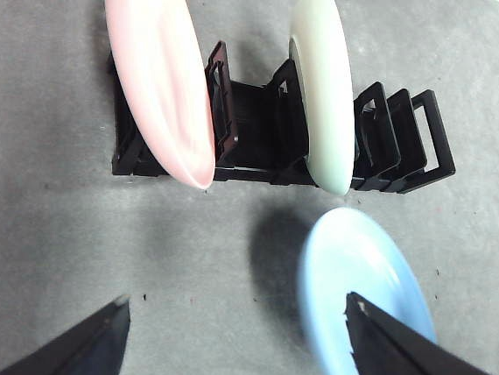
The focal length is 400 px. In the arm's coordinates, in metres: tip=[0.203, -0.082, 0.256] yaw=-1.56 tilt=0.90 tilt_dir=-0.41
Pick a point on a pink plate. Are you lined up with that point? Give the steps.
Pink plate: at (145, 39)
Going straight down, the gripper lands at: (102, 362)
Gap right in the image ~ -0.027 m (as if seen from straight overhead; perspective puts the point's pixel right of the landing spot)
Gap up in the image ~ 0.170 m
Image right, in the arm's axes = (cos(yaw), sin(yaw)) = (cos(-1.56), sin(-1.56)) = (0.011, -1.000)
Image up, in the arm's axes = (-sin(yaw), cos(yaw)) = (1.000, 0.011)
Move = gap right * image right + gap up * image up = -0.027 * (0.011, -1.000) + 0.170 * (1.000, 0.011) = (0.170, 0.029) m
New position = tip + move = (0.203, -0.082) + (0.170, 0.029) = (0.373, -0.053) m
Length of the move = sqrt(0.170**2 + 0.029**2) = 0.172 m
Lined up (within 0.02 m)? 0.172 >= 0.02, so no
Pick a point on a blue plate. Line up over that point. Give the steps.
Blue plate: at (349, 254)
Going straight down, the gripper lands at: (102, 362)
Gap right in the image ~ 0.239 m
Gap up in the image ~ 0.114 m
Image right, in the arm's axes = (cos(yaw), sin(yaw)) = (cos(-1.56), sin(-1.56)) = (0.011, -1.000)
Image up, in the arm's axes = (-sin(yaw), cos(yaw)) = (1.000, 0.011)
Move = gap right * image right + gap up * image up = 0.239 * (0.011, -1.000) + 0.114 * (1.000, 0.011) = (0.117, -0.238) m
New position = tip + move = (0.203, -0.082) + (0.117, -0.238) = (0.320, -0.320) m
Length of the move = sqrt(0.117**2 + (-0.238)**2) = 0.265 m
Lined up already (within 0.02 m)? 0.265 >= 0.02, so no
